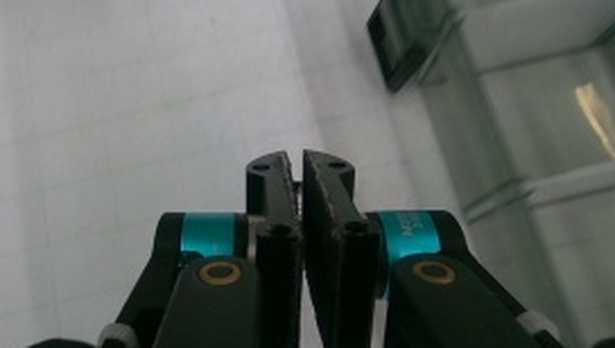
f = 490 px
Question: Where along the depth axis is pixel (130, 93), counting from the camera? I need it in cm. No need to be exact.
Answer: The camera is 17 cm from pixel (130, 93).

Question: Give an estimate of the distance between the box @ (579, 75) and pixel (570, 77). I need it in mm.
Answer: About 3 mm, straight-line.

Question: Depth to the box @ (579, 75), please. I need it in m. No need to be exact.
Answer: It's roughly 0.18 m from the lens.

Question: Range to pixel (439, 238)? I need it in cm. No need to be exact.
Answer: It's 8 cm away.

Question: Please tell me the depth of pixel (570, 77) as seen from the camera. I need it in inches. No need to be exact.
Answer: About 7 in.

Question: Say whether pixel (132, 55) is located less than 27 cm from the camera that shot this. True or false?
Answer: True.

